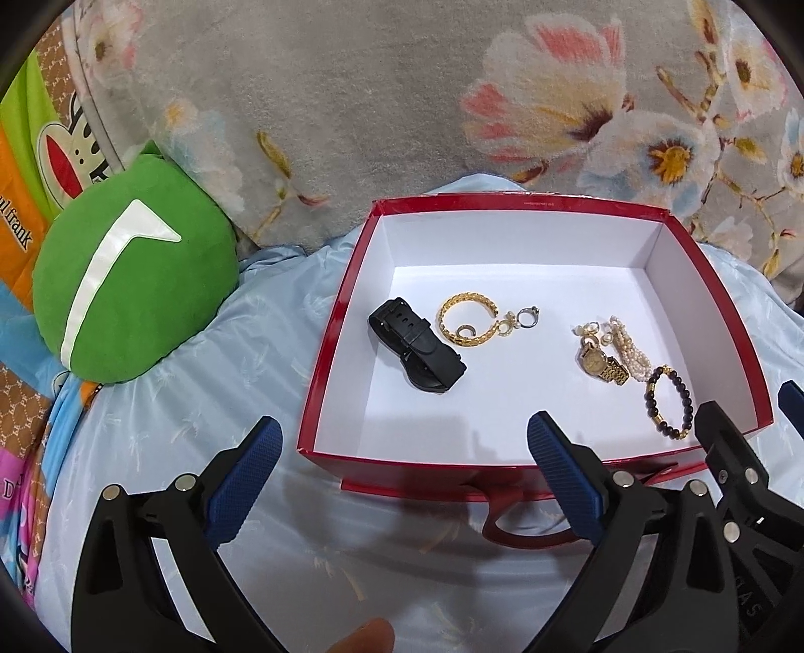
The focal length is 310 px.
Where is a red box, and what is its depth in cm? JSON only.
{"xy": [332, 351], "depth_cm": 19.2}
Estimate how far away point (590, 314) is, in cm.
26.7
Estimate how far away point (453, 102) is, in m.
0.244
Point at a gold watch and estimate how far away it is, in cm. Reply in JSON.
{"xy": [601, 364], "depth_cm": 22.0}
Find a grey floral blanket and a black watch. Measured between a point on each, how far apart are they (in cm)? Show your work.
Grey floral blanket: pixel (402, 111), depth ≈ 25.8 cm
Black watch: pixel (417, 351), depth ≈ 23.5 cm
Difference in the image plane ≈ 23.7 cm
Depth difference = 25.8 - 23.5 = 2.3 cm
Distance = sqrt(difference in the image plane^2 + depth difference^2) = sqrt(23.7^2 + 2.3^2) = 23.8 cm
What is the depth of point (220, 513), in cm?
6.1
